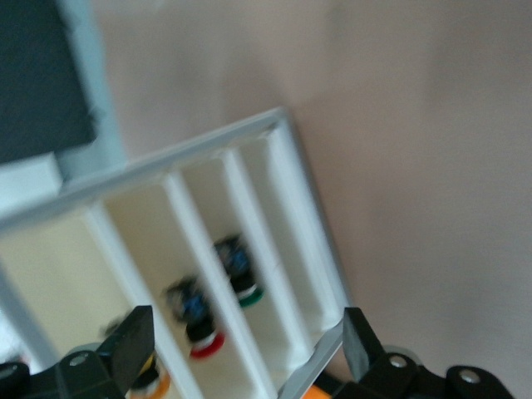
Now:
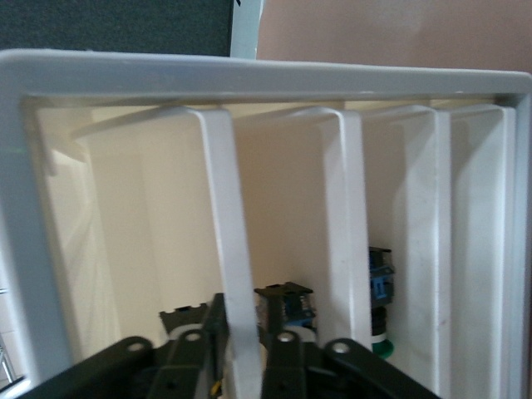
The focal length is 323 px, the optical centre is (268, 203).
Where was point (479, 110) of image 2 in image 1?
[260, 136]
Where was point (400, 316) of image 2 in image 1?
[259, 271]
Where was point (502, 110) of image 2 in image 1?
[269, 135]
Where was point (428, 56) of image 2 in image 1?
[231, 97]
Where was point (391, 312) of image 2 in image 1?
[253, 270]
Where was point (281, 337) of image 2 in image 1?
on the gripper
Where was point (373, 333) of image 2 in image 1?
[247, 288]
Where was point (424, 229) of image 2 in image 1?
[249, 216]
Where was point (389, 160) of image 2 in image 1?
[218, 181]
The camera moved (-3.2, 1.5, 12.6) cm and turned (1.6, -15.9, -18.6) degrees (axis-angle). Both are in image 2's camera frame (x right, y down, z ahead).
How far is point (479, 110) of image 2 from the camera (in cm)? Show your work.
Match in image 1: (260, 136)
Lens distortion: small
Without the rotation = (260, 136) rotated by (-1.6, 15.9, 18.6) degrees = (371, 159)
Parallax in x = 371 - 479 = -108 px
Pixels from centre = 371 - 268 = 103 px
Depth = (focal length × move right - pixels from centre × move ahead) / parallax = (323 × (-3.2) - 103 × 12.6) / (-108) = (-1033.6 - 1297.8) / (-108) = -2331.4 / (-108) = 21.6 cm
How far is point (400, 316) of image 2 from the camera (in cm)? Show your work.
Match in image 1: (259, 271)
Lens distortion: small
Without the rotation = (259, 271) rotated by (-1.6, 15.9, 18.6) degrees = (325, 290)
Parallax in x = 325 - 400 = -75 px
Pixels from centre = 325 - 268 = 57 px
Depth = (focal length × move right - pixels from centre × move ahead) / parallax = (323 × (-3.2) - 57 × 12.6) / (-75) = (-1033.6 - 718.2) / (-75) = -1751.8 / (-75) = 23.4 cm
